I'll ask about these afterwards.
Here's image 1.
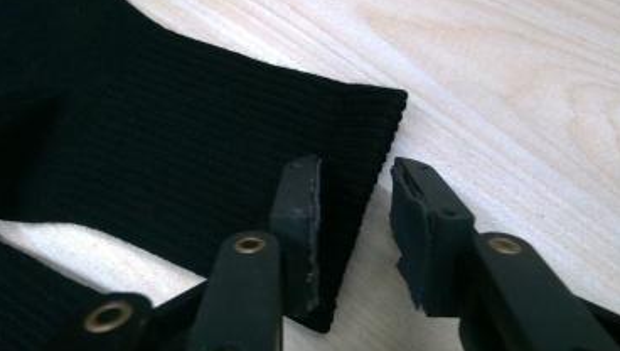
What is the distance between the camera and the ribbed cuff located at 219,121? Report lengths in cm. 11.2
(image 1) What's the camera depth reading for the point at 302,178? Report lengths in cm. 8.5
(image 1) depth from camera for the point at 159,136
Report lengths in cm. 12.8
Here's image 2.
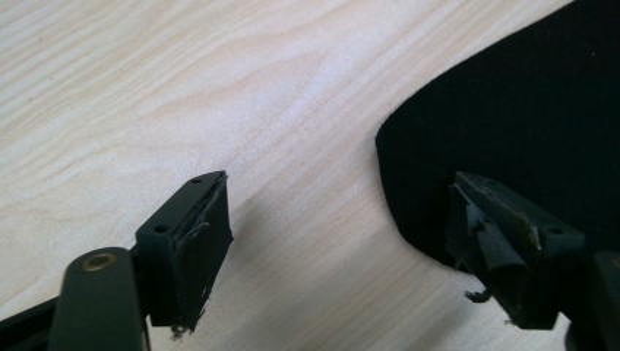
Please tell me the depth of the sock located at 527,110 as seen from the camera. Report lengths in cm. 11.6
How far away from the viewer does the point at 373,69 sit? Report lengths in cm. 12.3
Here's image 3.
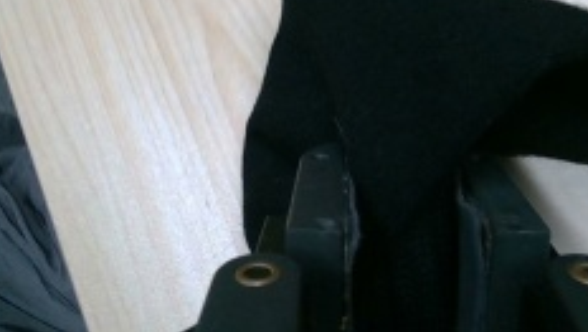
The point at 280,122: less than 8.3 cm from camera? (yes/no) no
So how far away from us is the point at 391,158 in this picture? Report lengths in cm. 8.2
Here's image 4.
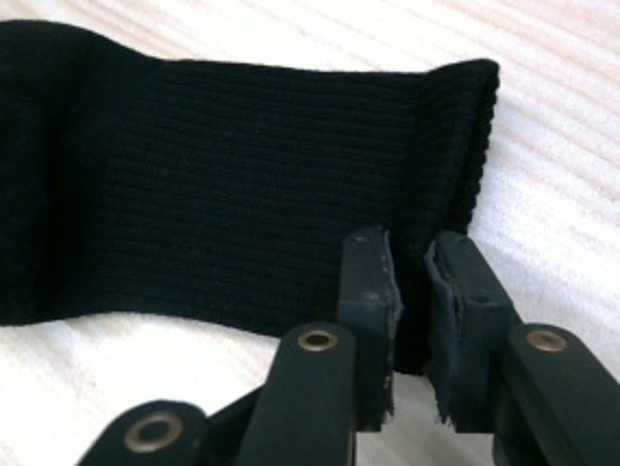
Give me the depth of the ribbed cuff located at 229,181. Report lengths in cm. 13.0
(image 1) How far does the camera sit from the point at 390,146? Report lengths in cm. 10.5
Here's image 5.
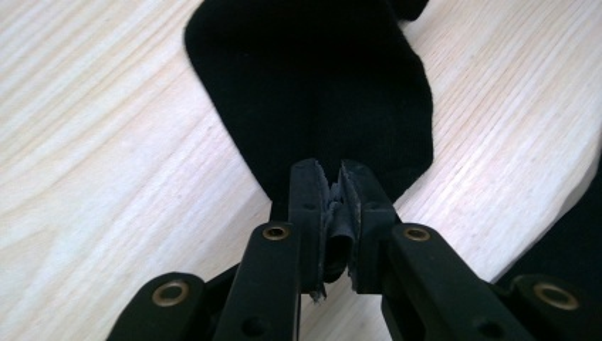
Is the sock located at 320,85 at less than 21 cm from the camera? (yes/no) yes
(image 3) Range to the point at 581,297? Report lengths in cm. 6.2
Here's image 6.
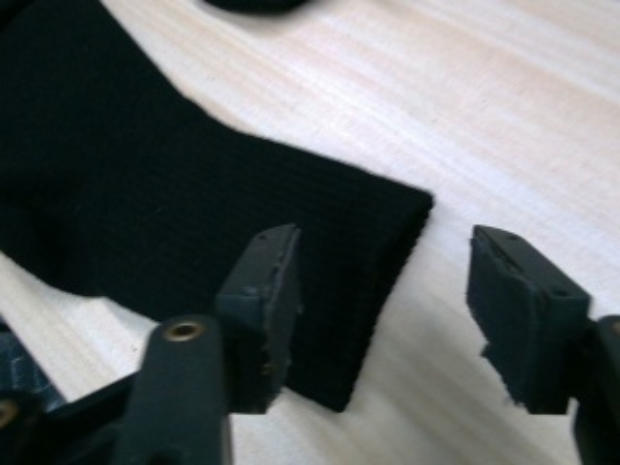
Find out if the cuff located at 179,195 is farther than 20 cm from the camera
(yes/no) no
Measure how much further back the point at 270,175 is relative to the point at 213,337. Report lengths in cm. 8.5
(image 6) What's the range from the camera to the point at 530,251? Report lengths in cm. 8.0
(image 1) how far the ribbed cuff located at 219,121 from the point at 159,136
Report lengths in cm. 2.9
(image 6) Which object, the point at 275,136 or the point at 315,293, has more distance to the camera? point at 275,136
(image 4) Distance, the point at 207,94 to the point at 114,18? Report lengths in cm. 5.3
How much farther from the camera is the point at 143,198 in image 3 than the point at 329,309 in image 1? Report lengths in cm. 6.1
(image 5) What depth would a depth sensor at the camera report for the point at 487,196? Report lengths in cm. 11.6
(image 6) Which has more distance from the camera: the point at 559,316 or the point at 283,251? point at 283,251
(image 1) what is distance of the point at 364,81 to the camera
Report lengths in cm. 12.8
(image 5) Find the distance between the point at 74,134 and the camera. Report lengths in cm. 12.2
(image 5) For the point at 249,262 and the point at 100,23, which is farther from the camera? point at 100,23
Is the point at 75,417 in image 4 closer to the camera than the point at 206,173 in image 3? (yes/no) yes
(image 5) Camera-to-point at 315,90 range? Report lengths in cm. 11.9
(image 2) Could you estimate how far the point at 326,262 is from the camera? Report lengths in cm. 10.8
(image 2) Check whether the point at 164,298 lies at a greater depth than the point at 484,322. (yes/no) no
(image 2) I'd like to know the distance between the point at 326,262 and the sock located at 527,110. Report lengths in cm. 9.2
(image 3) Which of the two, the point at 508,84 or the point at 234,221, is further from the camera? point at 234,221
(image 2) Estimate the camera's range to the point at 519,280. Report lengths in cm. 6.7
